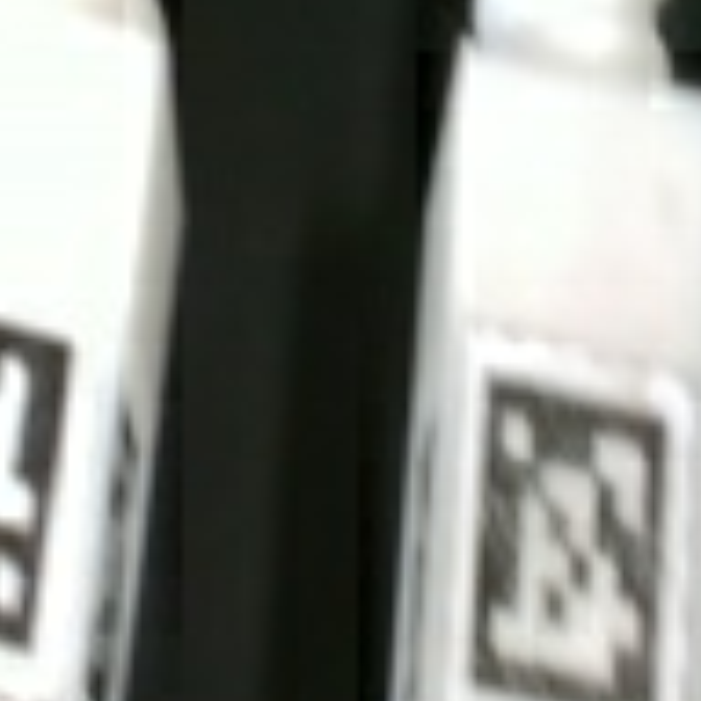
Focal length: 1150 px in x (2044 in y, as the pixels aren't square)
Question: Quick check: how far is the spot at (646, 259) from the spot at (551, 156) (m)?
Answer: 0.012 m

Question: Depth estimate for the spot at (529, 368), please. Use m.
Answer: 0.124 m

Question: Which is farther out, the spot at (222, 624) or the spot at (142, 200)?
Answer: the spot at (222, 624)

